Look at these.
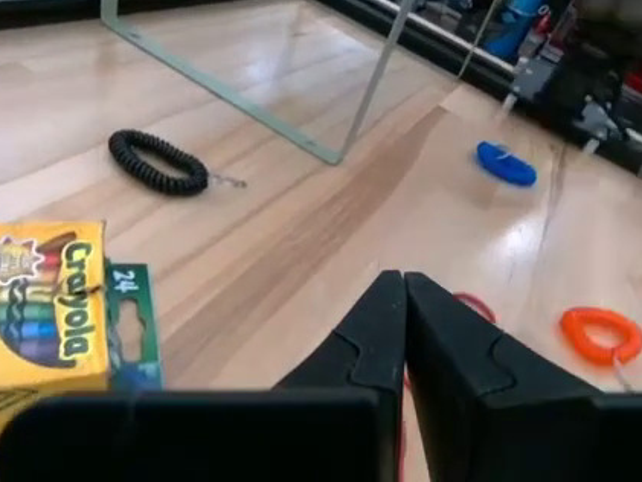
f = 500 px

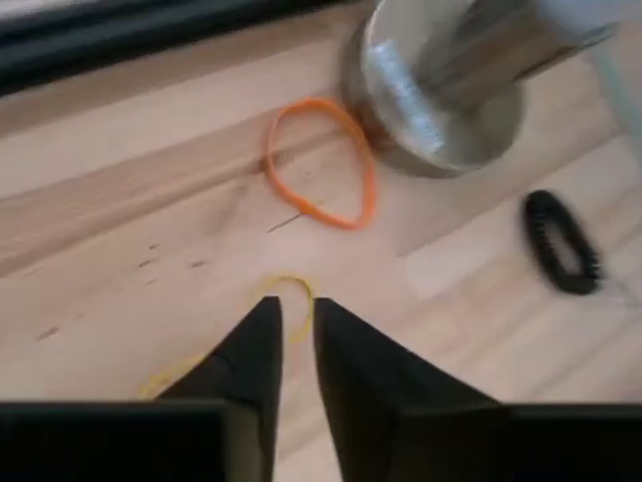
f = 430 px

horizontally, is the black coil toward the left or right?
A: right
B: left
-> A: right
